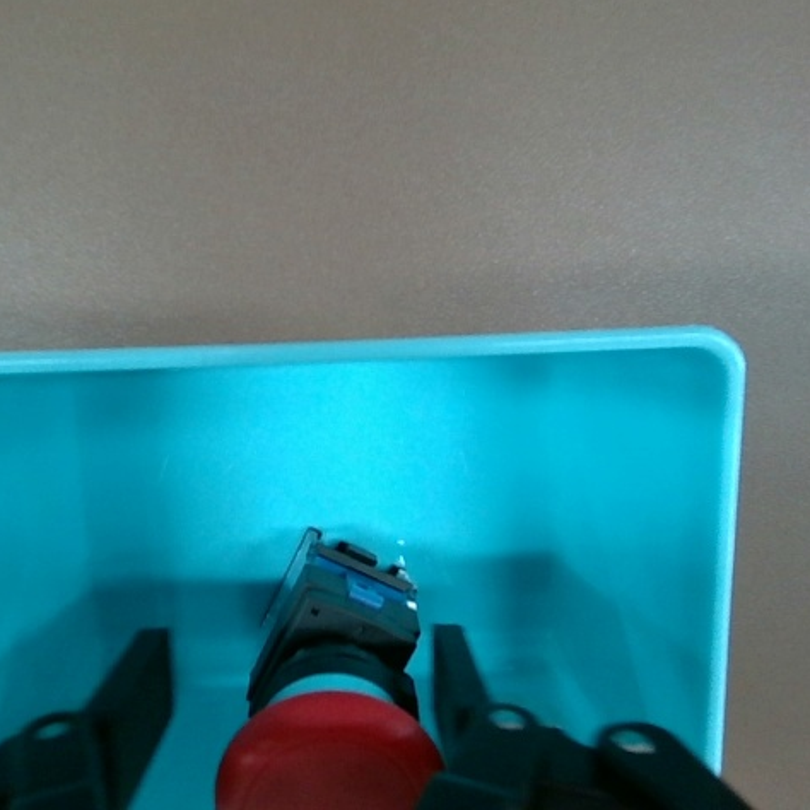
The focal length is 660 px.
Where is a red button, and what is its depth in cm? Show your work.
Location: (322, 751)
Edge pixels: (226, 751), (436, 751)
Size in pixels = 436 - 226 = 210 px
True size ≈ 3.5 cm
Distance = focal length * true size / size in pixels = 660 * 3.5 / 210 = 11.0 cm
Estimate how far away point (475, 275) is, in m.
0.171
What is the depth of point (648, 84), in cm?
16.5
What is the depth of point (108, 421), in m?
0.176
